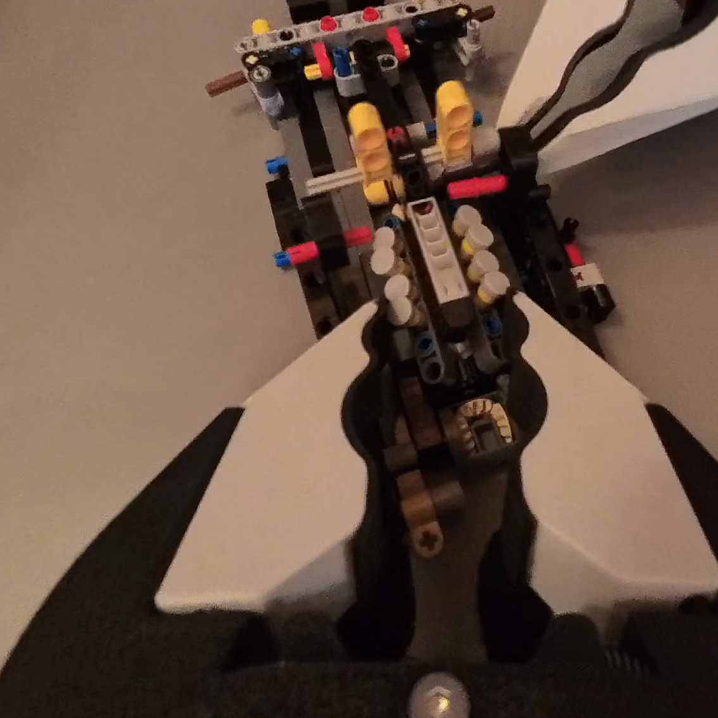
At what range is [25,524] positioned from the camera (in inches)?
6.41

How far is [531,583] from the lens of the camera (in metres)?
0.075

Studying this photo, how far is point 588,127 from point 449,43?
90 millimetres

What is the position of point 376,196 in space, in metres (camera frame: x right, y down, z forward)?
(0.007, -0.047, 0.146)

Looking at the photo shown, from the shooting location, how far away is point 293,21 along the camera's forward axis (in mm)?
215

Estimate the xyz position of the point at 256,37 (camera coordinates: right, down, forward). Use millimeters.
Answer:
(-34, -117, 194)

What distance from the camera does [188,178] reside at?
0.676ft

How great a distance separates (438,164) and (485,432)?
3.08 inches

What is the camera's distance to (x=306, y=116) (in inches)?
7.75

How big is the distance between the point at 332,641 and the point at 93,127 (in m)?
0.223

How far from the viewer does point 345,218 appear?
17.7 centimetres

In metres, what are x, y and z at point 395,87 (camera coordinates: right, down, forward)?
(0.016, -0.103, 0.192)

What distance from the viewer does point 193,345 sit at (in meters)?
0.179

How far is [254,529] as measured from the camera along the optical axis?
0.075 metres

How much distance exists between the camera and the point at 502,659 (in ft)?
0.438
